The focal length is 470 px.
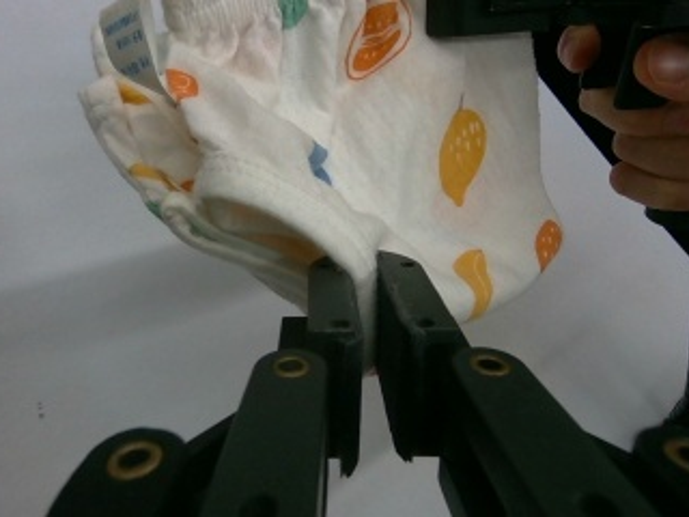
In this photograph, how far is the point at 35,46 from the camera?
0.852 feet

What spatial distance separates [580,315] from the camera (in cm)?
38.8

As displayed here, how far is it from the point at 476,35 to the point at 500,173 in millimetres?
48

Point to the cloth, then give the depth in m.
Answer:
(371, 141), 0.139 m

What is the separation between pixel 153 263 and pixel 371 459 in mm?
150

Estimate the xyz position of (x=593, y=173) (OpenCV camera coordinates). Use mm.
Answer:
(275, -94, 529)

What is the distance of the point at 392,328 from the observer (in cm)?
8.7

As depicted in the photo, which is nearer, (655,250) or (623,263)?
(623,263)

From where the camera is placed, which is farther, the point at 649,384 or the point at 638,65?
the point at 649,384

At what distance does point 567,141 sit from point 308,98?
0.502 meters

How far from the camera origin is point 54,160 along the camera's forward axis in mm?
233

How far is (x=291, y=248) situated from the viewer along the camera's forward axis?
99mm

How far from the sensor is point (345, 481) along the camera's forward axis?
0.228m

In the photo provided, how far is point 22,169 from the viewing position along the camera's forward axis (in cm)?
22.3

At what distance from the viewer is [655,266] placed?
1.603ft

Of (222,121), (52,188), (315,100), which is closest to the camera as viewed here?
(222,121)

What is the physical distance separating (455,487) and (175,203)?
0.229 ft

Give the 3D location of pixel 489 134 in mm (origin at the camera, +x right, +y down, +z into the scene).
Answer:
(52, -45, 171)
